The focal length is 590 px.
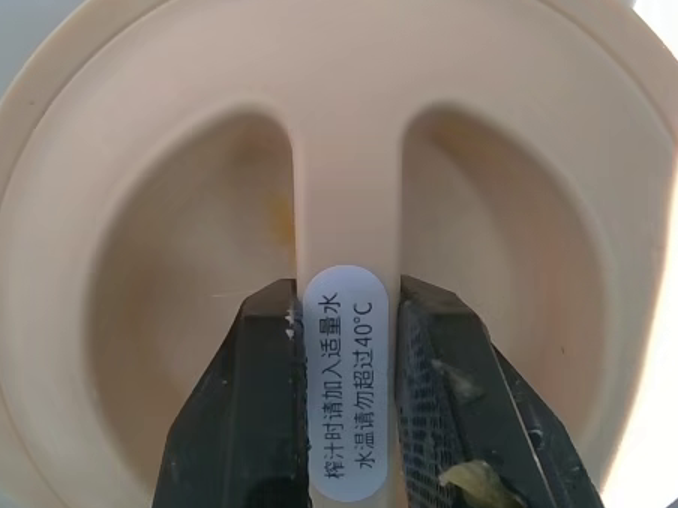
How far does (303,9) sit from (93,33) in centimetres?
3.3

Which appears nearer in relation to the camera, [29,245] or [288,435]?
[288,435]

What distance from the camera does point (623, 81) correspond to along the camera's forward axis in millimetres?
97

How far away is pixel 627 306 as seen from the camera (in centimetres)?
10.1

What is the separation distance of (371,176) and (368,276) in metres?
0.01

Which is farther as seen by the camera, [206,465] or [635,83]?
[635,83]

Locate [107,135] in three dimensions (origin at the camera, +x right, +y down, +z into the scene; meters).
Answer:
(-0.036, -0.018, 0.089)

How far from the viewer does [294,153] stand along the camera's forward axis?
9.0cm

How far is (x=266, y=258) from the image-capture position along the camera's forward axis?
0.11 m

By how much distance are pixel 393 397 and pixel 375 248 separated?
24mm

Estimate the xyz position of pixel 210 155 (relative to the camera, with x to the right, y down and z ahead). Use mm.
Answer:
(-21, -16, 96)

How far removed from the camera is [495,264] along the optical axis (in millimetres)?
112

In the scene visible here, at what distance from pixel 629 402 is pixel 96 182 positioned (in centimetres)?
9.5

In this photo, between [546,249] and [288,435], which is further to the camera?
[546,249]

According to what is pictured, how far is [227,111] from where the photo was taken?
8.9cm

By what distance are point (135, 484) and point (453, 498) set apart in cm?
6.0

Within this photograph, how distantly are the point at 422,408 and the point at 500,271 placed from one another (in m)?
0.04

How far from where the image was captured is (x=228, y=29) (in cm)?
8.8

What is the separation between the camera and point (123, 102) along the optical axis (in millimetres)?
89

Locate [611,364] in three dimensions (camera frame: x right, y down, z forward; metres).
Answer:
(0.045, 0.019, 0.103)

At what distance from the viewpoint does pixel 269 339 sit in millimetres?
77
